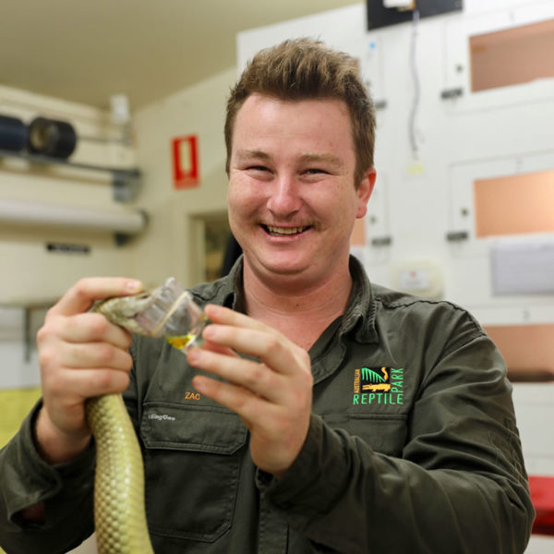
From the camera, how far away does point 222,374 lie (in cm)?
75

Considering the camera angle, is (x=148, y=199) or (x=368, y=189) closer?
(x=368, y=189)

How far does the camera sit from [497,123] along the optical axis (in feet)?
9.06

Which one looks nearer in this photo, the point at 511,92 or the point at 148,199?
the point at 511,92

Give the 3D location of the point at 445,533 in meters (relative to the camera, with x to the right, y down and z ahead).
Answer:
(0.23, 0.35, 0.94)

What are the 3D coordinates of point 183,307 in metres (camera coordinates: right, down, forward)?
(-0.11, 0.04, 0.81)

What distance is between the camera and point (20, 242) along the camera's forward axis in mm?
4484

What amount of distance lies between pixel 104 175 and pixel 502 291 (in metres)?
3.31

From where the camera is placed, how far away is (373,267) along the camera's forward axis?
3.01 m

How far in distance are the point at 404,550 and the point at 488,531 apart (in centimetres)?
15

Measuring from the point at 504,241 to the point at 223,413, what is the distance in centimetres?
180

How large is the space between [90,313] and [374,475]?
1.37 feet

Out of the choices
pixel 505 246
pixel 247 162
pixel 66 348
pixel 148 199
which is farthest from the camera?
pixel 148 199

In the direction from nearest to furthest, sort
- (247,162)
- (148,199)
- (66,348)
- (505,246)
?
(66,348)
(247,162)
(505,246)
(148,199)

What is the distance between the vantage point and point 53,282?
4.68m

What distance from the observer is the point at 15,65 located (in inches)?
166

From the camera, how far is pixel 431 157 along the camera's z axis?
2885mm

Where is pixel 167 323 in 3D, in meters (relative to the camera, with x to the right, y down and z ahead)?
(-0.13, 0.06, 0.81)

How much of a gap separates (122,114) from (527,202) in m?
3.11

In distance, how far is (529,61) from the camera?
9.00ft

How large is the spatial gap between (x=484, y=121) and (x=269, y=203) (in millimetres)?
1810

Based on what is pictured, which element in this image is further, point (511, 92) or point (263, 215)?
point (511, 92)

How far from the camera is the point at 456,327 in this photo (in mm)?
1289
